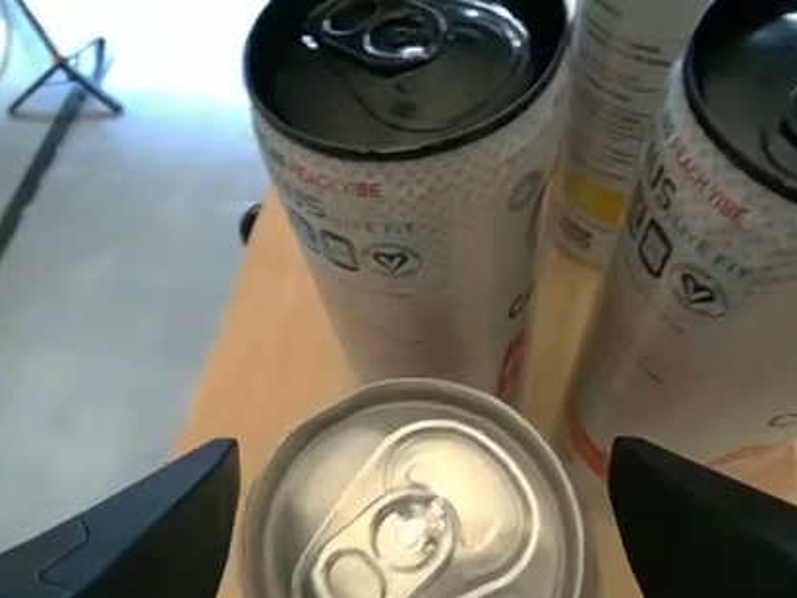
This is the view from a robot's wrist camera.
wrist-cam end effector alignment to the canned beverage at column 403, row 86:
3 millimetres left, then 62 millimetres up
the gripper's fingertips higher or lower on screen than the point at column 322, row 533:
higher
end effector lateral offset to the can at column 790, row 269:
51 millimetres right
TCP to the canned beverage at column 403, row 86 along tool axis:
12 millimetres
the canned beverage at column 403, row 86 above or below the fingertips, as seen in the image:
above
